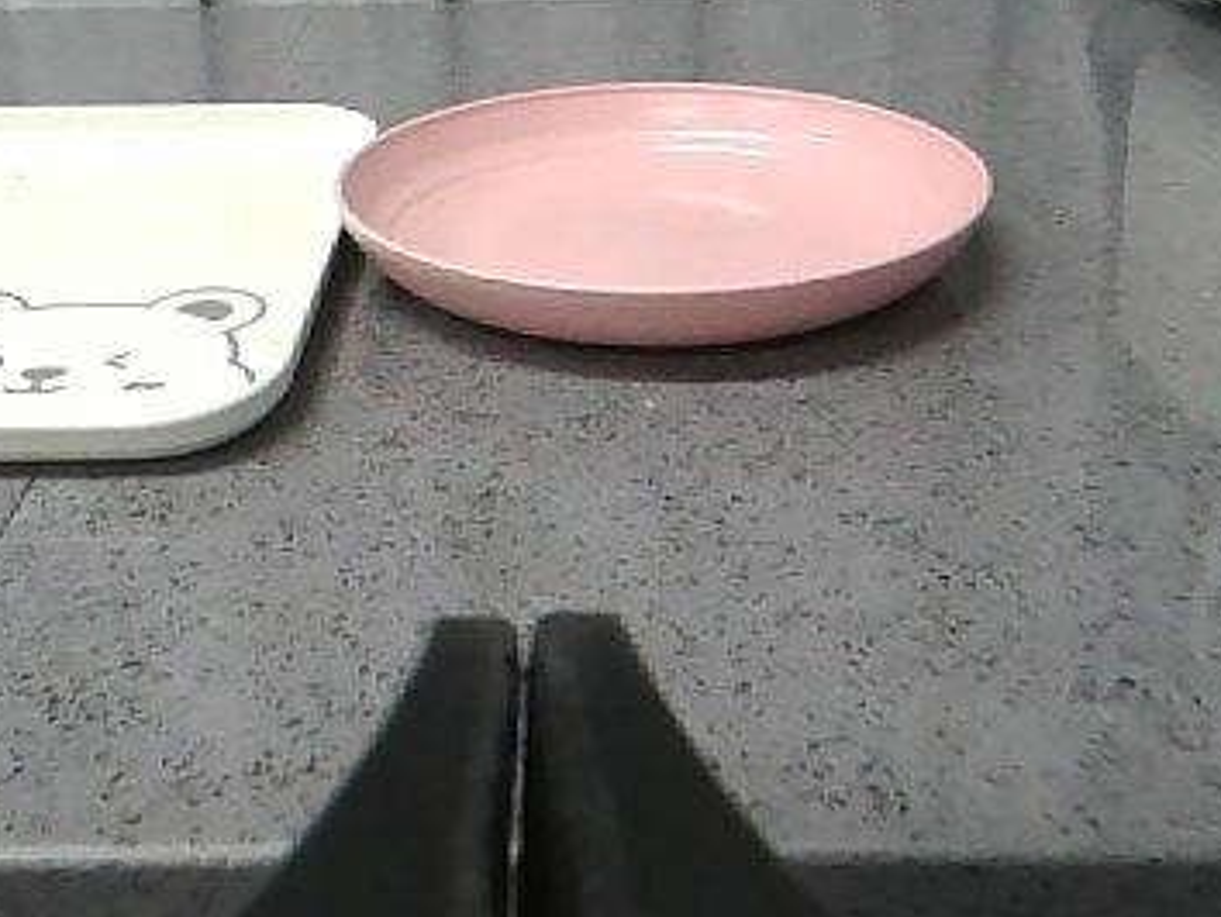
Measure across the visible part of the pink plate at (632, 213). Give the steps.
Actual span ≈ 18.8 cm
Endpoints: (343, 213), (981, 213)
Span in pixels = 981 - 343 = 638 px
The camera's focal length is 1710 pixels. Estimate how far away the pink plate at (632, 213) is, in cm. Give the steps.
Distance from the camera = focal length * actual span / span in pixels = 1710 * 18.8 / 638 = 50.4 cm
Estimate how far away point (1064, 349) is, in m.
0.460
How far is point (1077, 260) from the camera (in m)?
0.520
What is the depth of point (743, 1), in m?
0.859
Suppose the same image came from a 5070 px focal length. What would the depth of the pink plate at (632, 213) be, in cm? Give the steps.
Distance from the camera = focal length * actual span / span in pixels = 5070 * 18.8 / 638 = 149.4 cm
